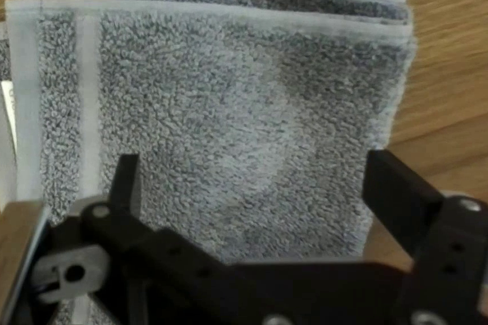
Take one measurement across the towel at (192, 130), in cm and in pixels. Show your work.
Actual size ≈ 17.5 cm
Endpoints: (35, 118), (382, 146)
Size in the image = √((382 - 35)² + (146 - 118)²) = 348 px
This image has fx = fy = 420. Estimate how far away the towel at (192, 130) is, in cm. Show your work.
Distance from the camera = focal length · actual size / size in the image = 420 · 17.5 / 348 = 21.1 cm
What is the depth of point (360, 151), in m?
0.212
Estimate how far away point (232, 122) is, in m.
0.205
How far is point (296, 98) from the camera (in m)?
0.203
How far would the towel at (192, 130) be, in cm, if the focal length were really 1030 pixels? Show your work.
Distance from the camera = focal length · actual size / size in the image = 1030 · 17.5 / 348 = 51.8 cm
